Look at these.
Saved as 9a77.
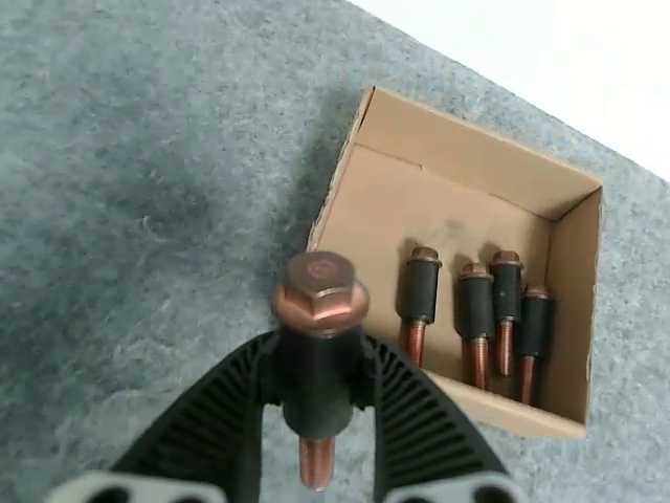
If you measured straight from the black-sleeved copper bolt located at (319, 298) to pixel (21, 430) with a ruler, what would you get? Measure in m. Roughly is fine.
They're about 0.20 m apart.
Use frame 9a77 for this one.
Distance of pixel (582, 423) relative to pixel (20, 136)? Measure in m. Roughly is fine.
Just about 0.34 m.
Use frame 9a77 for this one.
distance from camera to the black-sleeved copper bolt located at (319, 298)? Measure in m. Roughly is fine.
Around 0.10 m.
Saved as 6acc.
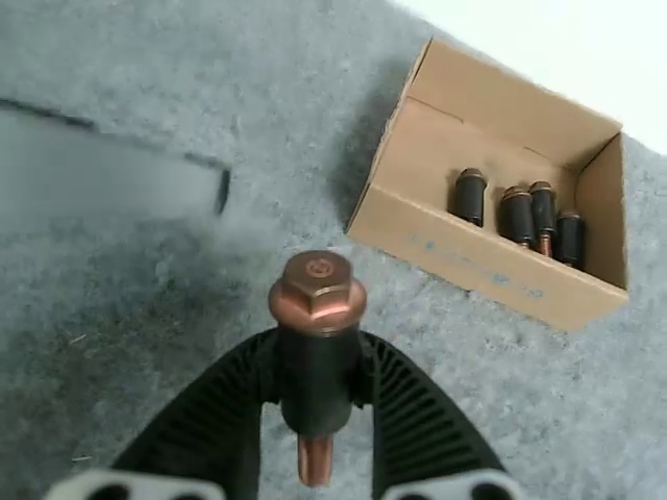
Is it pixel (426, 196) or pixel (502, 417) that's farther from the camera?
Pixel (426, 196) is further.
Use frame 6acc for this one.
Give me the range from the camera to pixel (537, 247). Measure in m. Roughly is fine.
Estimated at 0.30 m.
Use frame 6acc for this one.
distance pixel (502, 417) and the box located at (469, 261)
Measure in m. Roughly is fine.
My estimate is 0.08 m.
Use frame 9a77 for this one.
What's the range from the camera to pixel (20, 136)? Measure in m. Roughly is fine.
Close to 0.27 m.
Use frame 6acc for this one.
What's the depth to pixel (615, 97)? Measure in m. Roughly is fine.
Depth: 0.41 m.
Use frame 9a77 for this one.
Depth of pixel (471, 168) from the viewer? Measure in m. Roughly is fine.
About 0.31 m.
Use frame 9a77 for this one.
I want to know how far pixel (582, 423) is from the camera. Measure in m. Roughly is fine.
I'd estimate 0.23 m.
